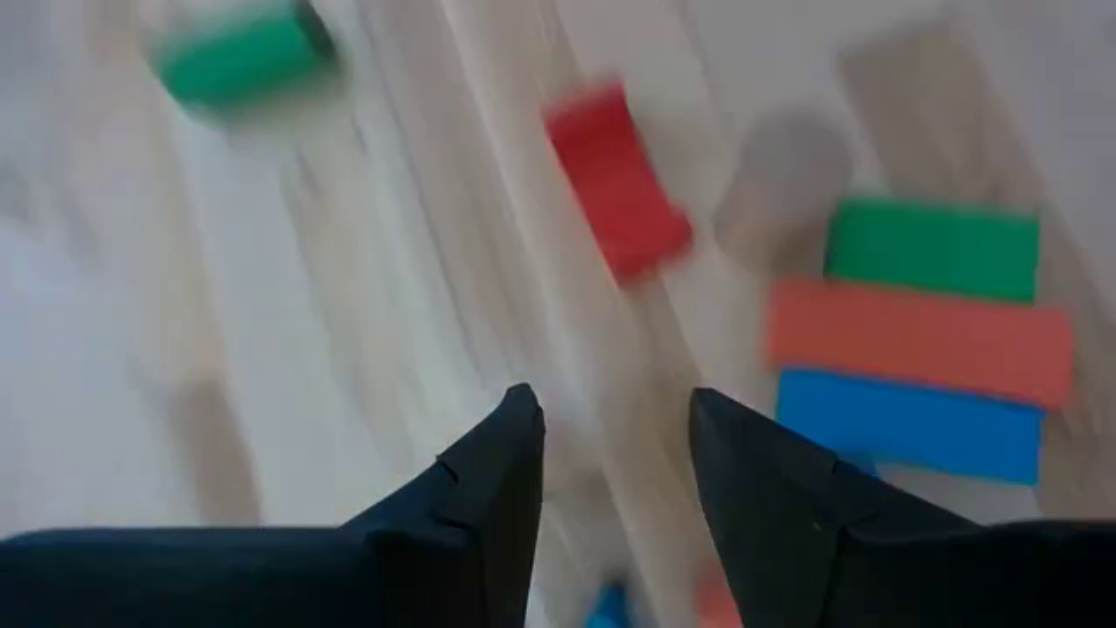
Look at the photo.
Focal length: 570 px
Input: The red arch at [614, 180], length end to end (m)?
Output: It's 0.067 meters long.
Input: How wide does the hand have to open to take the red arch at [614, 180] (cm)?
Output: Approximately 2.9 centimeters.
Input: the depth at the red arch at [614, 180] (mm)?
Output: 206 millimeters, roughly.
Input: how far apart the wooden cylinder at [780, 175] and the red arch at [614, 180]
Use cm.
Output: Roughly 7.0 centimeters in a straight line.
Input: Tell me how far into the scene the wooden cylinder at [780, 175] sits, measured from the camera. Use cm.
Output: About 15.0 centimeters from the camera.
